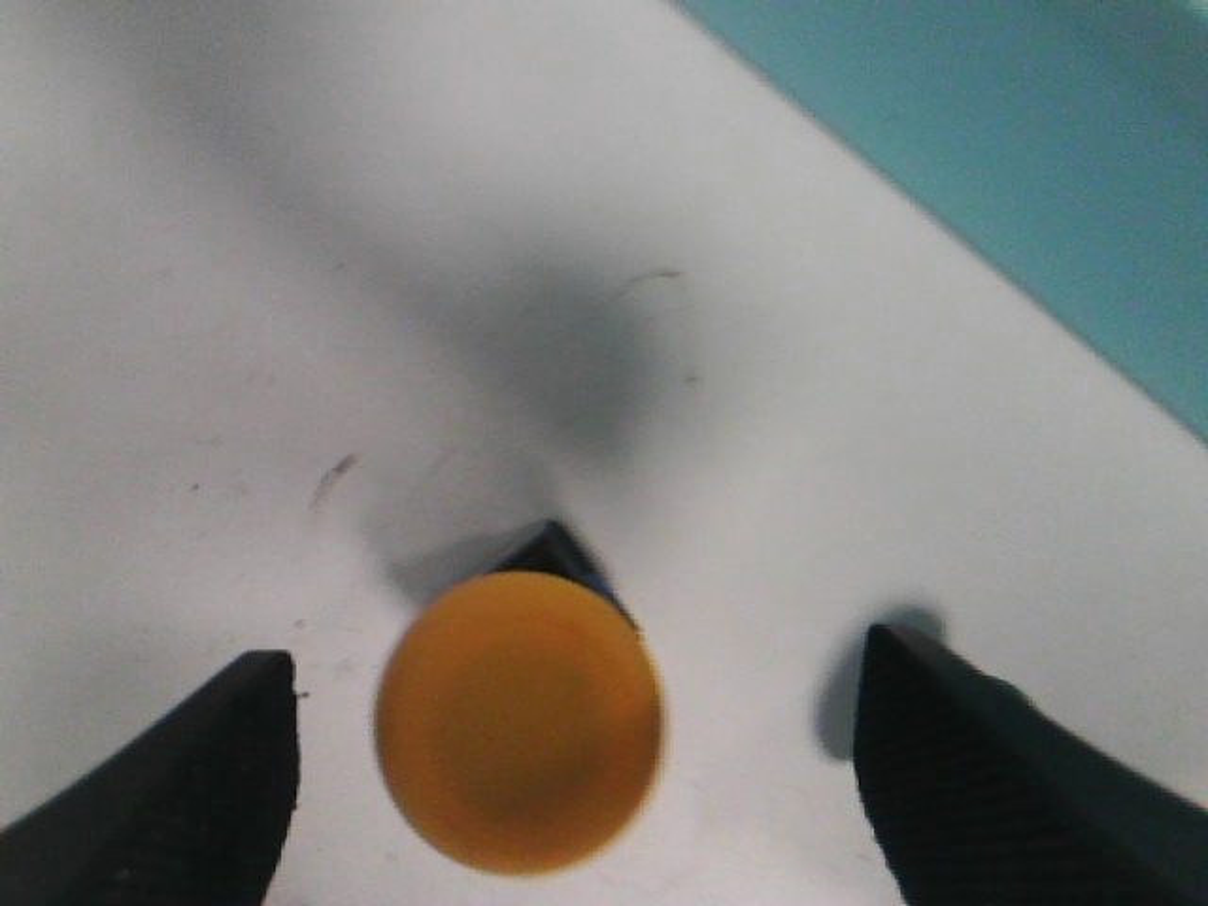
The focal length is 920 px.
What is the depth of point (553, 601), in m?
0.12
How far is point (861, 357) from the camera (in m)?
0.19
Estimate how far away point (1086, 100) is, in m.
0.13
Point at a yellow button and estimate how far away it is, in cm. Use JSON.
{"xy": [518, 699], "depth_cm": 11.4}
